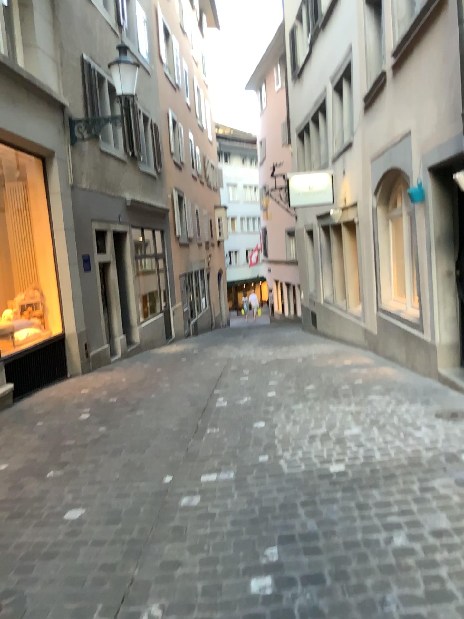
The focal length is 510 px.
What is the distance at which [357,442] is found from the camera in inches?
149

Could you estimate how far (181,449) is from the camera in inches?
160

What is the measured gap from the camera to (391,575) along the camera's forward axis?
216 cm

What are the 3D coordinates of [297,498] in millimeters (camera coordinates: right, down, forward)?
(386, 1138, 2971)

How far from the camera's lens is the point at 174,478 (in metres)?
3.47

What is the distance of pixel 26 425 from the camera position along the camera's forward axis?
499 cm

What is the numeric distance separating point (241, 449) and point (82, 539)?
152 centimetres

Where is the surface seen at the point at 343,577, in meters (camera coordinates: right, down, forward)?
(0.48, 1.17, 2.17)

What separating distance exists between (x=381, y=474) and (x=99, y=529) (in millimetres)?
1716

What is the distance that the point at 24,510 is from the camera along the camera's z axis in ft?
10.1

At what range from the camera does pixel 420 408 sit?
4.45 m

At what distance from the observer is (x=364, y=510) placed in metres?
2.74

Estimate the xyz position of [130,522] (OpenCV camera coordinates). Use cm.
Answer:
(-56, 123, 286)

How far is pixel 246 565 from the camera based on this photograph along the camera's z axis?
234cm

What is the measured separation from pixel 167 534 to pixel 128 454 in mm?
1403
